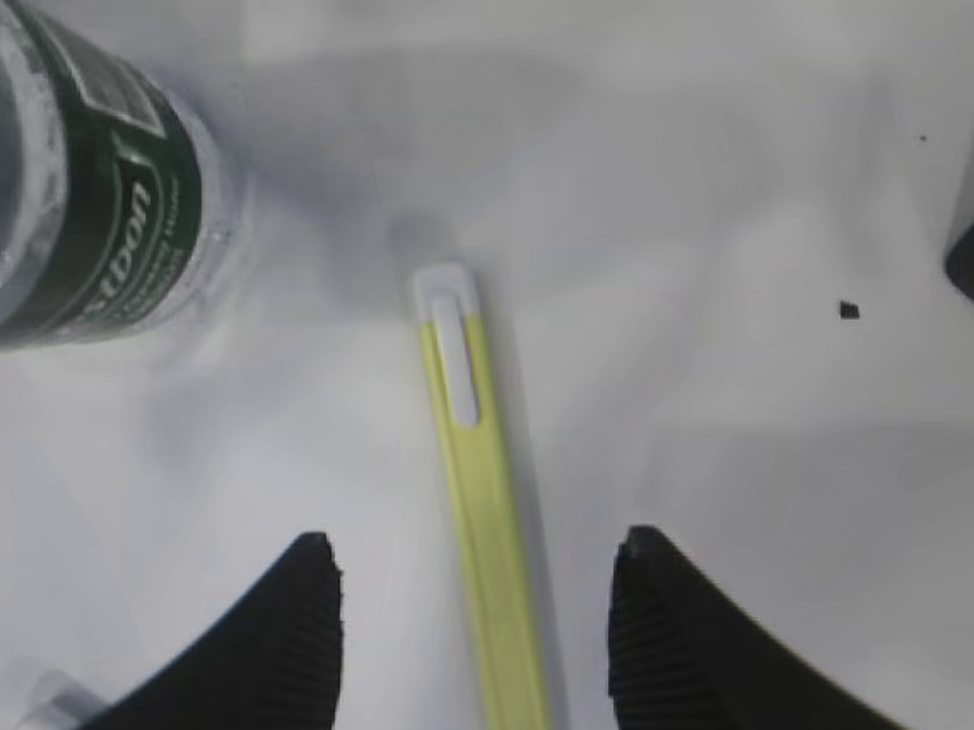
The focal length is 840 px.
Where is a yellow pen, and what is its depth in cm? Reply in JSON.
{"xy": [446, 300], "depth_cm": 18.8}
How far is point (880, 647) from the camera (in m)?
0.20
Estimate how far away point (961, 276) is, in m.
0.19
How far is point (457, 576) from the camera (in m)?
0.20
